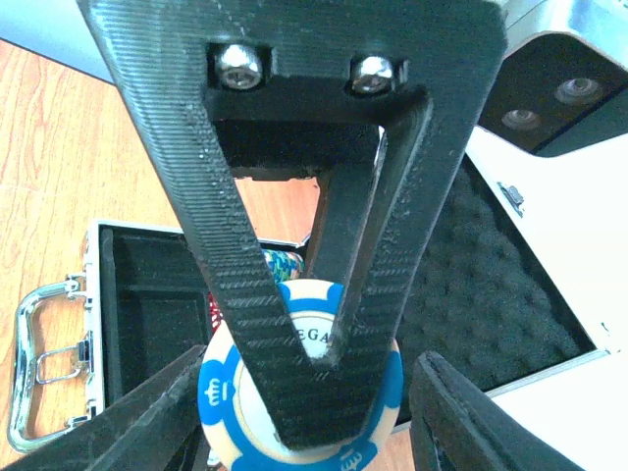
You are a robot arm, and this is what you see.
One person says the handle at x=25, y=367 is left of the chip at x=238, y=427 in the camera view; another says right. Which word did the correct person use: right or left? Left
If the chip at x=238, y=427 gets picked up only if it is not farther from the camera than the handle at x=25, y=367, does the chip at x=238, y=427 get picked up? Yes
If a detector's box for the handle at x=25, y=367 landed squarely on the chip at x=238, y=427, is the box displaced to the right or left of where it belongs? Right
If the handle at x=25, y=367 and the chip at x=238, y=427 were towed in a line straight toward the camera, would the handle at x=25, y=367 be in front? No
